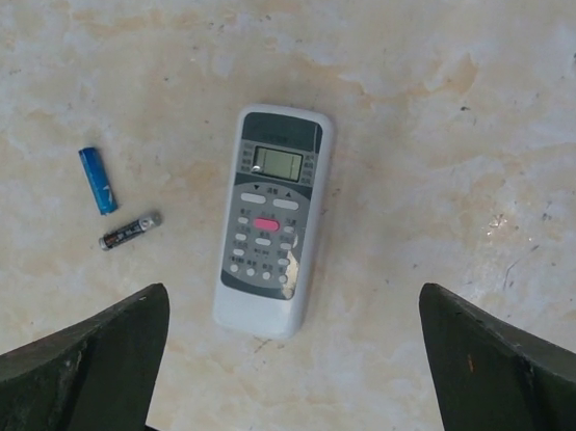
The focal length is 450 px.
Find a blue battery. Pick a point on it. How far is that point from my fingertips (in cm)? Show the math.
Where the fingertips would meet: at (293, 292), depth ≈ 14.9 cm
Blue battery: at (89, 157), depth ≈ 27.9 cm
Forward = object depth - fingertip depth = 27.9 - 14.9 = 13.0 cm
Right of the fingertips ≈ -13.1 cm
Down from the fingertips ≈ -6.6 cm
Distance = sqrt(forward^2 + right^2 + down^2) = sqrt(13.0^2 + (-13.1)^2 + (-6.6)^2) = 19.6 cm
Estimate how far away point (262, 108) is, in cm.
24.8
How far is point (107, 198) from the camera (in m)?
0.282
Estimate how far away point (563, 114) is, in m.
0.234
